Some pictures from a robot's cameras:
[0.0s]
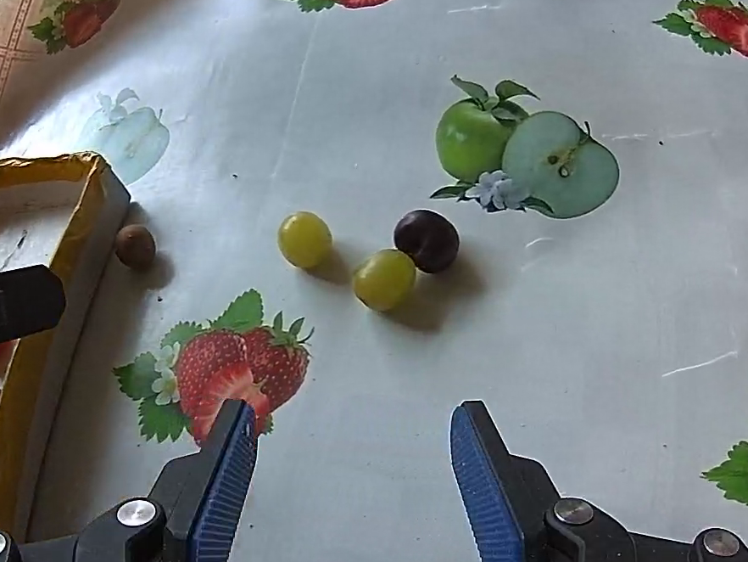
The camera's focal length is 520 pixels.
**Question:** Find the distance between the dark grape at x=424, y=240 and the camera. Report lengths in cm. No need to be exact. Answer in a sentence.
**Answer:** The camera is separated from the dark grape at x=424, y=240 by 21 cm.

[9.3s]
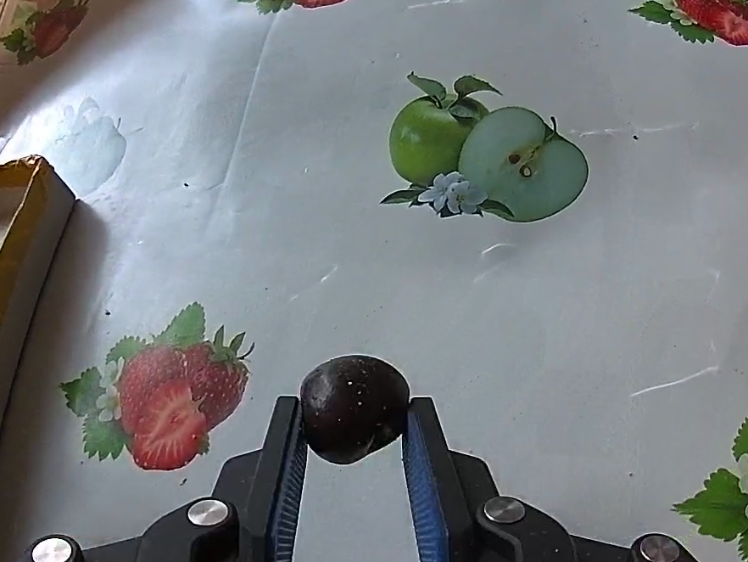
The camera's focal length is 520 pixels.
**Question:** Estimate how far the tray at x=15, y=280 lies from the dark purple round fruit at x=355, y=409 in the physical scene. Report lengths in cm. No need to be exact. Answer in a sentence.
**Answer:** The tray at x=15, y=280 lies at a distance from the dark purple round fruit at x=355, y=409 of about 20 cm.

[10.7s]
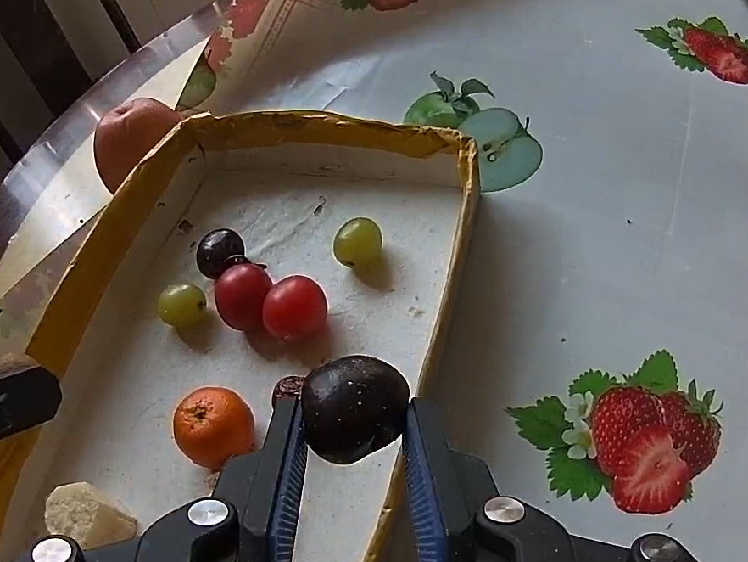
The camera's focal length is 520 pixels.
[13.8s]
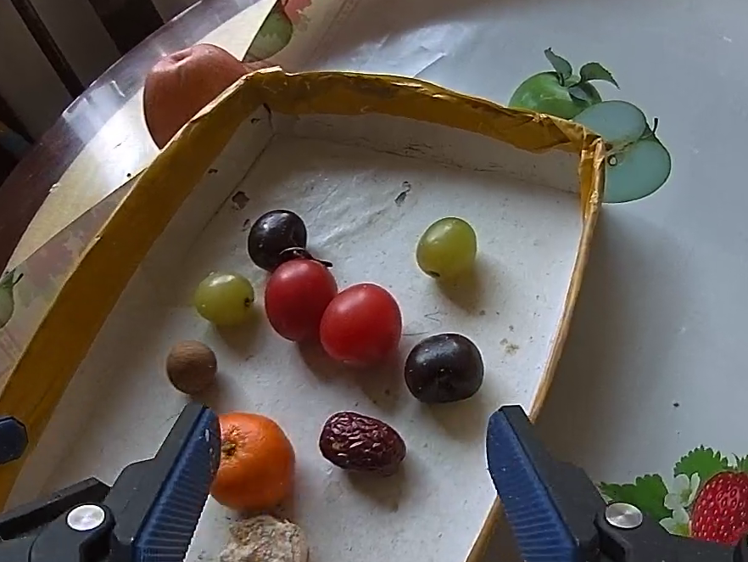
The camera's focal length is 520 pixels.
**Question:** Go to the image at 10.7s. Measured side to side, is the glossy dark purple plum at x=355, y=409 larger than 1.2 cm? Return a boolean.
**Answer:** true

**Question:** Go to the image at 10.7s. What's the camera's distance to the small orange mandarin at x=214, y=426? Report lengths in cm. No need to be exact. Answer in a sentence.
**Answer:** Looking through the camera, the small orange mandarin at x=214, y=426 is about 20 cm away.

